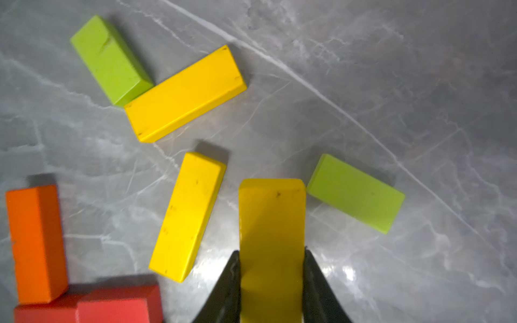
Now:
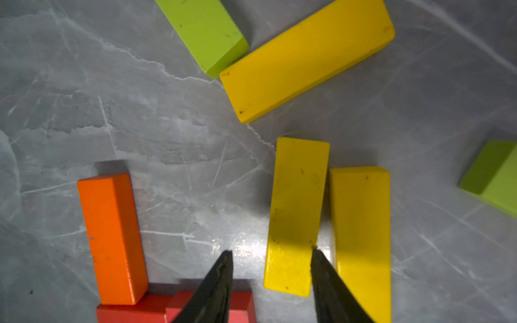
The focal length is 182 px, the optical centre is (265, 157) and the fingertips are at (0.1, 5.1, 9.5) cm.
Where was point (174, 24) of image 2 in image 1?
[91, 69]
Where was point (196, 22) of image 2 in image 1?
[107, 68]
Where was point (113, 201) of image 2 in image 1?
[35, 208]
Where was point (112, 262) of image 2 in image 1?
[32, 263]
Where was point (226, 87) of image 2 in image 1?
[129, 115]
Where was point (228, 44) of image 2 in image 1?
[130, 84]
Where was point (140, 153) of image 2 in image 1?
[67, 167]
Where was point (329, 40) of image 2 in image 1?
[200, 84]
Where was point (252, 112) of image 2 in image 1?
[148, 133]
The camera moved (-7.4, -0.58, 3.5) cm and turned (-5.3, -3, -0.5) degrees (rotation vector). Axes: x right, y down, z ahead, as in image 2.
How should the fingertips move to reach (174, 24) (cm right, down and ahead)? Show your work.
Match in image 1: (91, 69)
Lens distortion: small
Corrected for the turn = (91, 69) rotated by (5.3, 3, 0.5) degrees = (101, 51)
Shift in x = 101 − 174 = -73 px
Pixels from centre = 101 − 265 = -164 px
Depth = (focal length × move right − pixels from centre × move ahead) / shift = (182 × (-7.4) − (-164) × 3.5) / (-73) = (-1346.8 − (-574)) / (-73) = -772.8 / (-73) = 10.6 cm
Right of the camera ≈ -5.4 cm
Down from the camera ≈ -7.3 cm
From the fingertips = (right, down, depth) − fingertips = (-5.4, -7.3, 10.6) − (0.1, 5.1, 9.5) = (-5.5, -12.4, 1.1) cm
Would closing now pinch that exact spot? no
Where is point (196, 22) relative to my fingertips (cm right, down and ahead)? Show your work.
Match in image 1: (107, 68)
Lens distortion: small
Corrected for the turn = (107, 68) rotated by (5.3, 3, 0.5) degrees = (116, 49)
Shift in x = 116 − 196 = -80 px
Pixels from centre = 116 − 265 = -149 px
Depth = (focal length × move right − pixels from centre × move ahead) / shift = (182 × (-7.4) − (-149) × 3.5) / (-80) = (-1346.8 − (-521.5)) / (-80) = -825.3 / (-80) = 10.3 cm
Right of the camera ≈ -4.0 cm
Down from the camera ≈ -7.2 cm
From the fingertips = (right, down, depth) − fingertips = (-4.0, -7.2, 10.3) − (0.1, 5.1, 9.5) = (-4.1, -12.3, 0.8) cm
Would closing now pinch that exact spot? no
